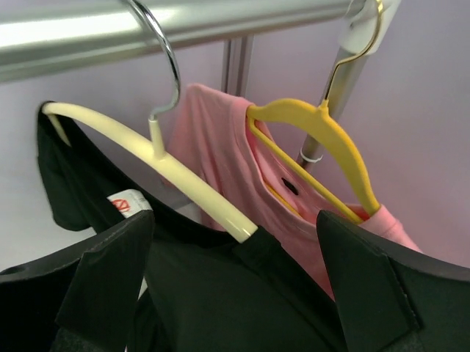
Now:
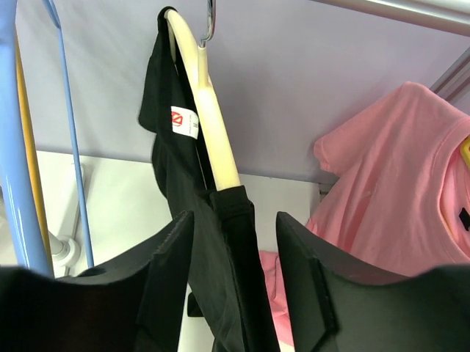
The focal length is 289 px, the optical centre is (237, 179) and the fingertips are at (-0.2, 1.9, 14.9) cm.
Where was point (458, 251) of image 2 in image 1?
[300, 220]
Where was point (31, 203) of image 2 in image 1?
out of view
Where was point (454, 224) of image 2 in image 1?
[286, 195]
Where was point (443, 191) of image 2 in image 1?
[260, 170]
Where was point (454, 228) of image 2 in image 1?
[288, 199]
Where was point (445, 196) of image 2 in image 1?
[264, 173]
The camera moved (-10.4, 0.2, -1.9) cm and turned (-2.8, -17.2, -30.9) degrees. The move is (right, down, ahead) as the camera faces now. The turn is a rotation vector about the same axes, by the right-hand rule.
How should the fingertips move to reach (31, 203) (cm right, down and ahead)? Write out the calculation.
Match in image 1: out of view, so can't triangulate
Depth ≈ 13.0 cm
Right of the camera ≈ -9.5 cm
Down from the camera ≈ 1.1 cm
Offset = (right, down, depth) - fingertips = (-9.5, 1.1, 13.0) - (-0.2, 1.9, 14.9) = (-9.3, -0.8, -1.9) cm
Between the fingers? no
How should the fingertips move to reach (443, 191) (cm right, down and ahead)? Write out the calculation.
Match in image 1: (260, 170)
Lens distortion: small
Corrected for the turn = (260, 170) rotated by (2.8, 17.2, 30.9) degrees = (353, 194)
Disparity in x = 353 - 443 = -90 px
Pixels from centre = 353 - 237 = 116 px
Depth = (focal length * move right - pixels from centre * move ahead) / disparity = (289 * (-10.4) - 116 * (-1.9)) / (-90) = (-3005.6 - (-220.4)) / (-90) = -2785.2 / (-90) = 30.9 cm
Right of the camera ≈ 22.3 cm
Down from the camera ≈ 1.3 cm
Offset = (right, down, depth) - fingertips = (22.3, 1.3, 30.9) - (-0.2, 1.9, 14.9) = (22.5, -0.6, 16.0) cm
Between the fingers? no
